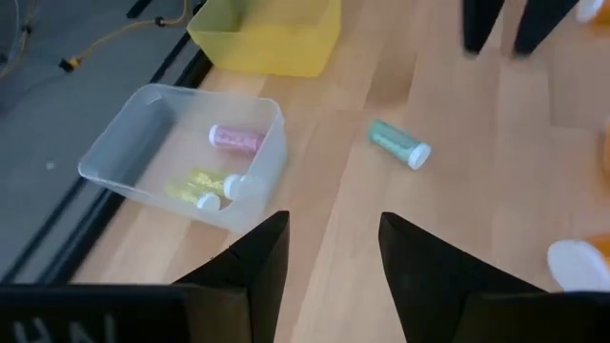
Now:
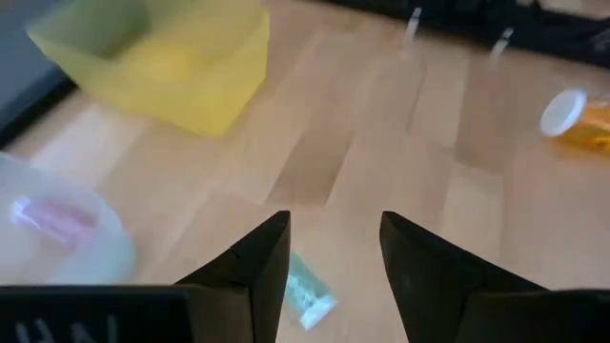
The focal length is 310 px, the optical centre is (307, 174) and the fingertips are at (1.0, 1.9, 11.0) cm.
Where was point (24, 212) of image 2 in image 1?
[216, 134]
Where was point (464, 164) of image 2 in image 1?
[509, 58]
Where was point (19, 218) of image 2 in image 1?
[213, 139]
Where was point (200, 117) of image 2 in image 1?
[305, 61]
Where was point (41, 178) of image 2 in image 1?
[223, 106]
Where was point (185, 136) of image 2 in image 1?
[293, 81]
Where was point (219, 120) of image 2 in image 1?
[318, 62]
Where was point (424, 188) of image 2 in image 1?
[479, 79]
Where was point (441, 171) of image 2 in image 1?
[492, 65]
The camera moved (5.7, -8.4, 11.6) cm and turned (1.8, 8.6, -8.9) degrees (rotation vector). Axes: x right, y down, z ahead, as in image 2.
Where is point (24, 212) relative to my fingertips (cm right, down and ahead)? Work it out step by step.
Same point in image 1: (216, 134)
Lens distortion: small
Without the rotation = (216, 134) rotated by (-1.8, -8.6, 8.9) degrees = (171, 124)
Disparity in x = 171 - 24 = 147 px
Pixels from centre = 171 - 307 = -136 px
Depth = (focal length × move right - pixels from centre × move ahead) / disparity = (310 × 5.7 - (-136) × 11.6) / 147 = (1767 - (-1577.6)) / 147 = 3344.6 / 147 = 22.8 cm
Right of the camera ≈ -21.2 cm
Down from the camera ≈ 2.8 cm
From the fingertips = (right, down, depth) - fingertips = (-21.2, 2.8, 22.8) - (1.0, 1.9, 11.0) = (-22.2, 0.9, 11.8) cm
Between the fingers? no
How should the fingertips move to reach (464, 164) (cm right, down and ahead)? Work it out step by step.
Same point in image 1: (509, 58)
Lens distortion: small
Without the rotation = (509, 58) rotated by (-1.8, -8.6, 8.9) degrees = (460, 104)
Disparity in y = 104 - 164 = -60 px
Pixels from centre = 104 - 174 = -70 px
Depth = (focal length × move down - pixels from centre × move ahead) / disparity = (310 × (-8.4) - (-70) × 11.6) / (-60) = (-2604 - (-812)) / (-60) = -1792 / (-60) = 29.9 cm
Right of the camera = (x - centre x) × depth / focal length = (464 - 307) × 29.9 / 310 = 15.1 cm
Down from the camera = (y - centre y) × depth / focal length = (164 - 174) × 29.9 / 310 = -1.0 cm
From the fingertips = (right, down, depth) - fingertips = (15.1, -1.0, 29.9) - (1.0, 1.9, 11.0) = (14.1, -2.9, 18.9) cm
Between the fingers? no
